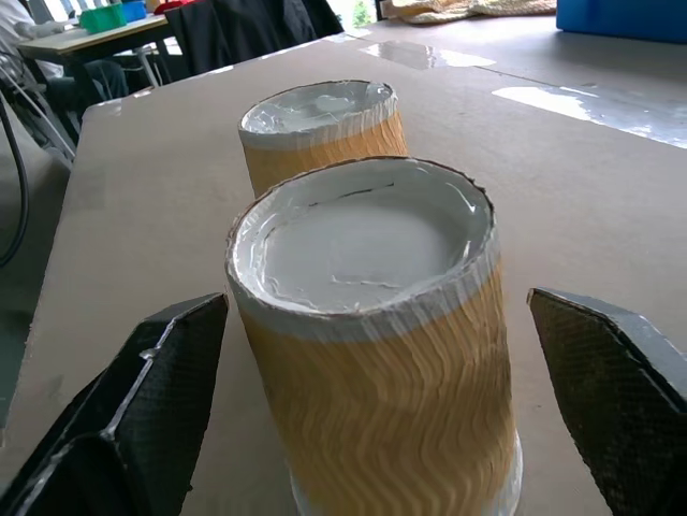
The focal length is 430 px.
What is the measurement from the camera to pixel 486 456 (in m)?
0.089

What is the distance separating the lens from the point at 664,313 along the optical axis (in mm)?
150

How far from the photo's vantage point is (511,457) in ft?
0.323

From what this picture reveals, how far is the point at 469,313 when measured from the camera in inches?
2.93

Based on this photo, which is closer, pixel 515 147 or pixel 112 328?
pixel 112 328

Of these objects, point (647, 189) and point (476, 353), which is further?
point (647, 189)

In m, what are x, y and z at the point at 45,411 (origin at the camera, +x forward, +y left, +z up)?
(0.170, 0.119, -0.062)

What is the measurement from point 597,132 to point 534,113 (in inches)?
2.03

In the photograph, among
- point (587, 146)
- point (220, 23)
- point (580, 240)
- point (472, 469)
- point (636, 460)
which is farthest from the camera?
point (220, 23)

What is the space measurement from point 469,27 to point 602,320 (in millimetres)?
583

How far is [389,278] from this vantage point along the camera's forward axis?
0.237ft

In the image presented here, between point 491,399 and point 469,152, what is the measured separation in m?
0.221

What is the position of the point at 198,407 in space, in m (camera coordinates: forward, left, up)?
(0.081, 0.027, -0.029)

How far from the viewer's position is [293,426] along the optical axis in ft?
0.273

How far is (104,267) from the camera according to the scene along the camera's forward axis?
250 mm

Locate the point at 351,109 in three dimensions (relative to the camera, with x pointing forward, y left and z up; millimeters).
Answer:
(146, -5, 51)

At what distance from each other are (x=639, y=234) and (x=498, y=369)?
146 millimetres

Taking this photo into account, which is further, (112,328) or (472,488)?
(112,328)

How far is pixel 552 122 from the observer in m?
0.288

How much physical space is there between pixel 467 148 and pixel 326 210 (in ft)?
0.687

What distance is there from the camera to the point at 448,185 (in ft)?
0.293

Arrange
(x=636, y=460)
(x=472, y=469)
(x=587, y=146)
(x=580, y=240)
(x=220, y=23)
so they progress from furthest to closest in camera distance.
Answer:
(x=220, y=23) → (x=587, y=146) → (x=580, y=240) → (x=472, y=469) → (x=636, y=460)

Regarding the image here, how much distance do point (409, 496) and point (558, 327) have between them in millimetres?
45
